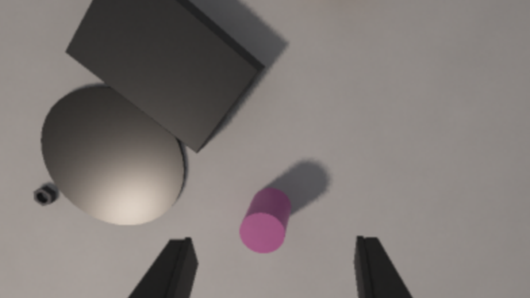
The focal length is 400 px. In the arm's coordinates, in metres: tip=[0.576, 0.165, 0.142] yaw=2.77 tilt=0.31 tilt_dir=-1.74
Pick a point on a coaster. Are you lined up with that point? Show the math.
Coaster: pixel (111, 157)
Where the gripper would land: (305, 128)
Offset right in the picture ≈ -0.141 m
Offset up in the picture ≈ -0.022 m
Picture right, in the arm's axes = (cos(yaw), sin(yaw)) = (cos(2.77), sin(2.77)) = (-0.932, 0.363)
Picture up, in the arm's axes = (-sin(yaw), cos(yaw)) = (-0.363, -0.932)
Move = offset right × picture right + offset up × picture up = -0.141 × (-0.932, 0.363) + (-0.022) × (-0.363, -0.932) = (0.139, -0.031) m
New position = tip + move = (0.576, 0.165) + (0.139, -0.031) = (0.715, 0.134) m
Distance to move = √(0.139² + (-0.031)²) = 0.142 m
Lined up (within 0.02 m)? 0.142 ≥ 0.02, so no
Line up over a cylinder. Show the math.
Cylinder: pixel (265, 221)
Where the gripper would land: (305, 128)
Offset right in the picture ≈ -0.024 m
Offset up in the picture ≈ -0.050 m
Picture right, in the arm's axes = (cos(yaw), sin(yaw)) = (cos(2.77), sin(2.77)) = (-0.932, 0.363)
Picture up, in the arm's axes = (-sin(yaw), cos(yaw)) = (-0.363, -0.932)
Move = offset right × picture right + offset up × picture up = -0.024 × (-0.932, 0.363) + (-0.050) × (-0.363, -0.932) = (0.041, 0.038) m
New position = tip + move = (0.576, 0.165) + (0.041, 0.038) = (0.617, 0.203) m
Distance to move = √(0.041² + 0.038²) = 0.056 m
Lined up already (within 0.02 m)? 0.056 ≥ 0.02, so no
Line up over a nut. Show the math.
Nut: pixel (42, 198)
Where the gripper would land: (305, 128)
Offset right in the picture ≈ -0.204 m
Offset up in the picture ≈ -0.056 m
Picture right, in the arm's axes = (cos(yaw), sin(yaw)) = (cos(2.77), sin(2.77)) = (-0.932, 0.363)
Picture up, in the arm's axes = (-sin(yaw), cos(yaw)) = (-0.363, -0.932)
Move = offset right × picture right + offset up × picture up = -0.204 × (-0.932, 0.363) + (-0.056) × (-0.363, -0.932) = (0.210, -0.022) m
New position = tip + move = (0.576, 0.165) + (0.210, -0.022) = (0.786, 0.143) m
Distance to move = √(0.210² + (-0.022)²) = 0.211 m
Lined up already (within 0.02 m)? 0.211 ≥ 0.02, so no
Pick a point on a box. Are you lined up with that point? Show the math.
Box: pixel (162, 52)
Where the gripper would land: (305, 128)
Offset right in the picture ≈ -0.083 m
Offset up in the picture ≈ 0.051 m
Picture right, in the arm's axes = (cos(yaw), sin(yaw)) = (cos(2.77), sin(2.77)) = (-0.932, 0.363)
Picture up, in the arm's axes = (-sin(yaw), cos(yaw)) = (-0.363, -0.932)
Move = offset right × picture right + offset up × picture up = -0.083 × (-0.932, 0.363) + 0.051 × (-0.363, -0.932) = (0.059, -0.078) m
New position = tip + move = (0.576, 0.165) + (0.059, -0.078) = (0.635, 0.087) m
Distance to move = √(0.059² + (-0.078)²) = 0.098 m
Lined up (within 0.02 m)? 0.098 ≥ 0.02, so no
